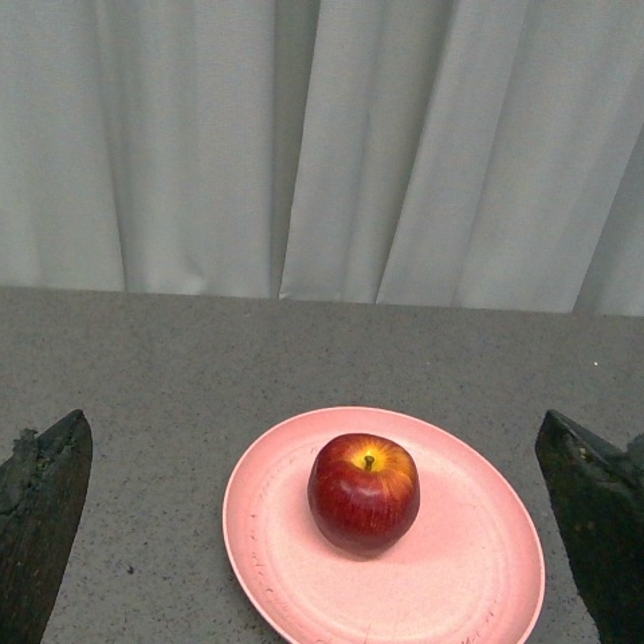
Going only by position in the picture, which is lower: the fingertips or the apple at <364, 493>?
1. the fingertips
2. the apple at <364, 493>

2.

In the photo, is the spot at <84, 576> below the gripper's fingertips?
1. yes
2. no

1.

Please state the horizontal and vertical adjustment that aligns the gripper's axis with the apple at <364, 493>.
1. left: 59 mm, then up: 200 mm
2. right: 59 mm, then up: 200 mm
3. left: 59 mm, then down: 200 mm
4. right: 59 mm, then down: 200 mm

4.

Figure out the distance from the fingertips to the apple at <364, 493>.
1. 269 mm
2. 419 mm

1.

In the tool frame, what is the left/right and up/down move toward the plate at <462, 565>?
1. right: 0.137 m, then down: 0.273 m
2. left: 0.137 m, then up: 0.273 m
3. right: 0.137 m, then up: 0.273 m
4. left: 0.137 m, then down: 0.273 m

1.

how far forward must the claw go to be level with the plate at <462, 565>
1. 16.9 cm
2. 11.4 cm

1.

